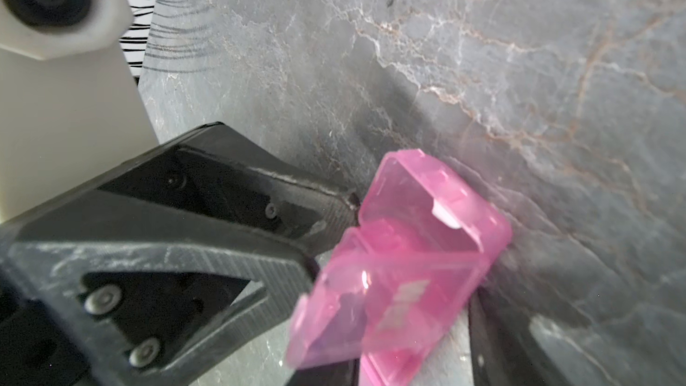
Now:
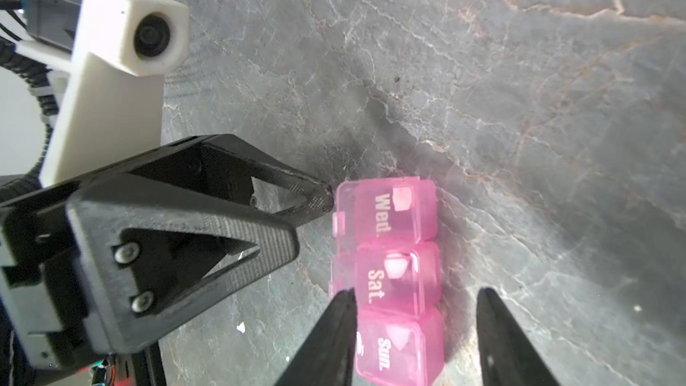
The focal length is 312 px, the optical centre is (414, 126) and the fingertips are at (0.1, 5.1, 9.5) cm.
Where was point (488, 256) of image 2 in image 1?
[527, 266]
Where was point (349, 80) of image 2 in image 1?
[333, 16]
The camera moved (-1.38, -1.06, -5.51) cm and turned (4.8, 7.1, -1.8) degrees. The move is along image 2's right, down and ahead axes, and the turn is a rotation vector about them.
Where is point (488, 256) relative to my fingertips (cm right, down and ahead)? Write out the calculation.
In image 1: (527, 266)
Lens distortion: small
Without the rotation = (527, 266) rotated by (-4.8, -7.1, 1.8) degrees = (484, 296)
Parallax in y = 296 - 256 = 40 px
Pixels from centre = 296 - 126 = 170 px
Depth = (focal length * move down - pixels from centre * move ahead) / parallax = (312 * (-1.06) - 170 * (-5.51)) / 40 = (-330.72 - (-936.7)) / 40 = 605.98 / 40 = 15.1 cm
Right of the camera ≈ 3.6 cm
Down from the camera ≈ 5.9 cm
Offset = (right, down, depth) - fingertips = (3.6, 5.9, 15.1) - (0.1, 5.1, 9.5) = (3.5, 0.8, 5.6) cm
Between the fingers? no
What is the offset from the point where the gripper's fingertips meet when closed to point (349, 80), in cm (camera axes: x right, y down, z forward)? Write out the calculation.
In image 1: (333, 16)
Lens distortion: small
Without the rotation = (333, 16) rotated by (-4.8, -7.1, 1.8) degrees = (296, 38)
Parallax in x = 296 - 349 = -53 px
Pixels from centre = 296 - 414 = -118 px
Depth = (focal length * move right - pixels from centre * move ahead) / parallax = (312 * (-1.38) - (-118) * (-5.51)) / (-53) = (-430.56 - 650.18) / (-53) = -1080.74 / (-53) = 20.4 cm
Right of the camera ≈ -4.2 cm
Down from the camera ≈ -2.8 cm
Offset = (right, down, depth) - fingertips = (-4.2, -2.8, 20.4) - (0.1, 5.1, 9.5) = (-4.3, -7.9, 10.9) cm
Between the fingers? no
